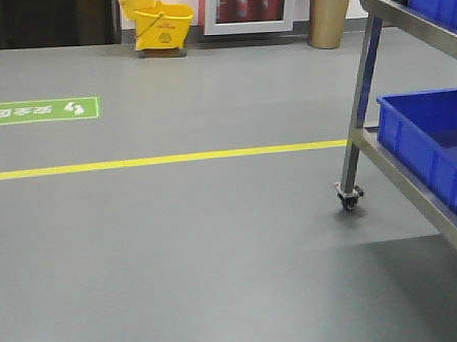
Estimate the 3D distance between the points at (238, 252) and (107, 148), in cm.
92.7
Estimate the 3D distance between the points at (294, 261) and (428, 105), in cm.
73.7
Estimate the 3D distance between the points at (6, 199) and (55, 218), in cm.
27.8
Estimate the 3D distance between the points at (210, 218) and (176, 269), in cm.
32.2
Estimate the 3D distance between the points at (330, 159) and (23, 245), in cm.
145.3
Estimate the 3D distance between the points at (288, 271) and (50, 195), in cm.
105.5
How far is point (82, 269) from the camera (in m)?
1.807
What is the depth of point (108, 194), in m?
2.179
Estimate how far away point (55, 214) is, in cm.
207.2
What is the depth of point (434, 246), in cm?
187.8
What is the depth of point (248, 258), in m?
1.851
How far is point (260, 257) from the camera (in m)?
1.852
